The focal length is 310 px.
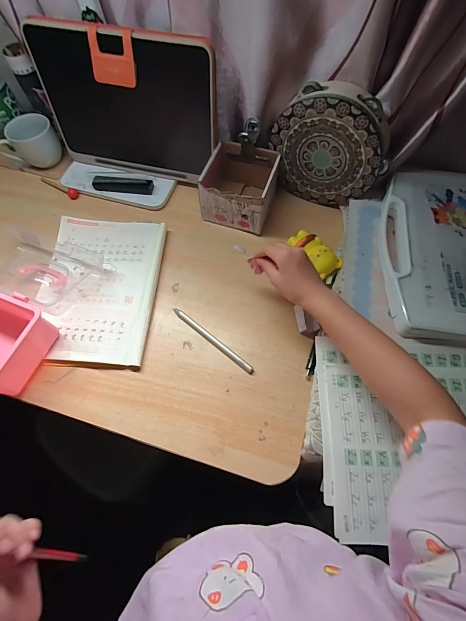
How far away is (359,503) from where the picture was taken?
0.329 meters

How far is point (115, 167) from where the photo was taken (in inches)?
23.82

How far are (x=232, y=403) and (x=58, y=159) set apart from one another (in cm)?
59.4

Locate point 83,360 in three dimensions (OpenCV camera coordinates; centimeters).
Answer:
(-21.1, 7.1, 43.5)

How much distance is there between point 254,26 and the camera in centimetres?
39.8

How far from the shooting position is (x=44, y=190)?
593 mm

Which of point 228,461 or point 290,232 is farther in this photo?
point 290,232

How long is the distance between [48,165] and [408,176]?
666 millimetres

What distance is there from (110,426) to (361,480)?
0.310m

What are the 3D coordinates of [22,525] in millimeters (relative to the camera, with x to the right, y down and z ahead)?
(-170, 173, 248)

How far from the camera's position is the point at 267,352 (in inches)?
17.44

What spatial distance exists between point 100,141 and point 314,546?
70.2 centimetres

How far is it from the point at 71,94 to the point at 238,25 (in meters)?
0.310

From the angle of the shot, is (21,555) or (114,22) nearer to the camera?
(21,555)

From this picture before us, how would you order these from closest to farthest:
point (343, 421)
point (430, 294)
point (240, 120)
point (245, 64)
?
point (343, 421) < point (430, 294) < point (245, 64) < point (240, 120)

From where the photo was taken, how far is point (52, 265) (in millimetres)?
514

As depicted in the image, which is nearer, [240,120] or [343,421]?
[343,421]

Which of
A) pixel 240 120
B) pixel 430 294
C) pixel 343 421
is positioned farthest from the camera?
pixel 240 120

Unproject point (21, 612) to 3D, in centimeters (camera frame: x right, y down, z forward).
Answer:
(-16.4, 23.5, 23.9)

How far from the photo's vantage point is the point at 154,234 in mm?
513

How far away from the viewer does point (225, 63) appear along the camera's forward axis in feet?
1.471

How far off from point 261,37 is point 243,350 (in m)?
0.422

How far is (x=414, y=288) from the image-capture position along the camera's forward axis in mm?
400
